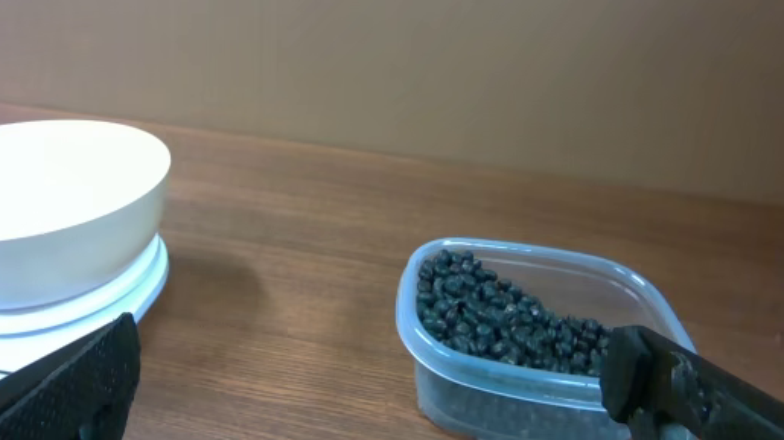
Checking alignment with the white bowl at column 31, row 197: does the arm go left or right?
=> Left
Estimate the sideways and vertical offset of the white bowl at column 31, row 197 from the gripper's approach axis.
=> Left by 0.264 meters / down by 0.102 meters
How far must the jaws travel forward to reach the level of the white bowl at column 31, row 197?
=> Approximately 0.251 meters
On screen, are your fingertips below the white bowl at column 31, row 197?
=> Yes
